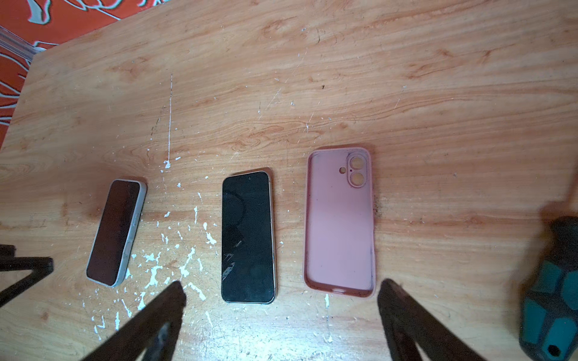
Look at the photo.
**If a robot asked for the item further right, in the camera's view, chose wrongly, which did it take, the cased phone at (117, 233) or the bare phone at (248, 238)?**
the cased phone

**To push the cased phone at (117, 233) toward the bare phone at (248, 238), should I put my hand on the right or left side of the cased phone at (117, 233), as seen from the camera?**
left

